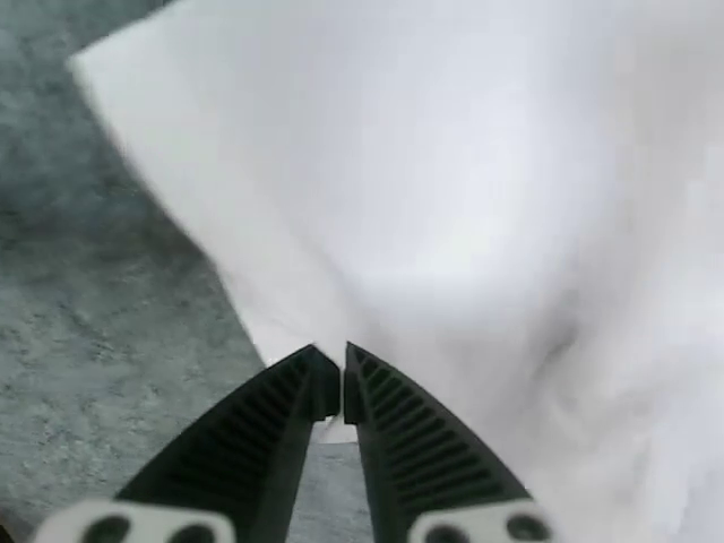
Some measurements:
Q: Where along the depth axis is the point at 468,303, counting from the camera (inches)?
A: 5.1
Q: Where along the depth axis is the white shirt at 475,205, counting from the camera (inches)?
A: 4.6
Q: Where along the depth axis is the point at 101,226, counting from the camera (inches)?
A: 5.0
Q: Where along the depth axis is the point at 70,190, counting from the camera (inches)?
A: 4.8
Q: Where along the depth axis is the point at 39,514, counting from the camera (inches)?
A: 7.9
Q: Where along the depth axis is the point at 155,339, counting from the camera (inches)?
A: 5.7
